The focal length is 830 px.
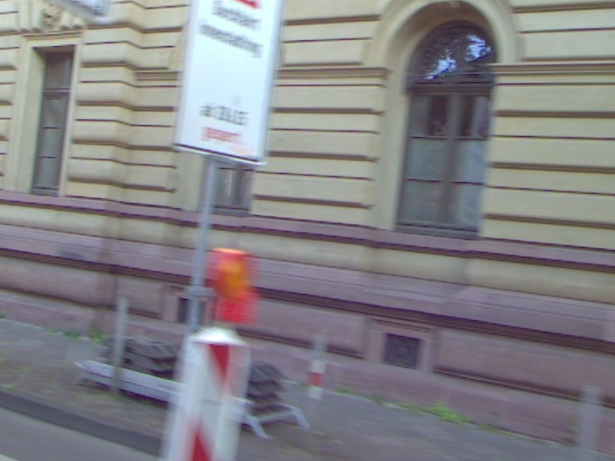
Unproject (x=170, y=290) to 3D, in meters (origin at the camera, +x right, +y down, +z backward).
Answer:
(-1.83, 0.77, -11.03)

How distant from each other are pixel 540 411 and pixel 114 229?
20.8 feet

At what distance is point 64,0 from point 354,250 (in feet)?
19.3

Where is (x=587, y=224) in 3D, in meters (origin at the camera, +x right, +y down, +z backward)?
(2.81, -0.05, -8.32)

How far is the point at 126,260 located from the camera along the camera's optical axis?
11383mm

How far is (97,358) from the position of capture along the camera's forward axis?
9.76 meters

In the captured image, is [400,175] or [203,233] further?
[203,233]

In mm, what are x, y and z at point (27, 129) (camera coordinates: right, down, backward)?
(-4341, -1499, -12892)

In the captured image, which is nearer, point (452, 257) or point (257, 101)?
point (257, 101)

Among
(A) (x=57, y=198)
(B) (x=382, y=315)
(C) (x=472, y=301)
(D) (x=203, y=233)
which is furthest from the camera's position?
(A) (x=57, y=198)

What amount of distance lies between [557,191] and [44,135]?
26.7 feet

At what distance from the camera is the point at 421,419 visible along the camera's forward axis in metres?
8.45

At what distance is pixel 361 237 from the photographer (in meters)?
9.54

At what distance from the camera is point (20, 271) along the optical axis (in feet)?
39.8

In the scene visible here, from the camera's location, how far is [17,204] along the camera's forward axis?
12.5m

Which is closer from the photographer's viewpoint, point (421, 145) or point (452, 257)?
point (452, 257)

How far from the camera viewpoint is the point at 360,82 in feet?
32.4

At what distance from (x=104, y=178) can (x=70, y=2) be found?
7478 mm

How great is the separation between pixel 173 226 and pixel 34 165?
10.1ft

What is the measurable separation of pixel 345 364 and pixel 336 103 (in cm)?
298

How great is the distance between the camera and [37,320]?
11.7m

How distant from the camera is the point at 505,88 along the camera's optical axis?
8935mm

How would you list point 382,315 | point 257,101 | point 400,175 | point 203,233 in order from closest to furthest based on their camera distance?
point 257,101, point 382,315, point 400,175, point 203,233
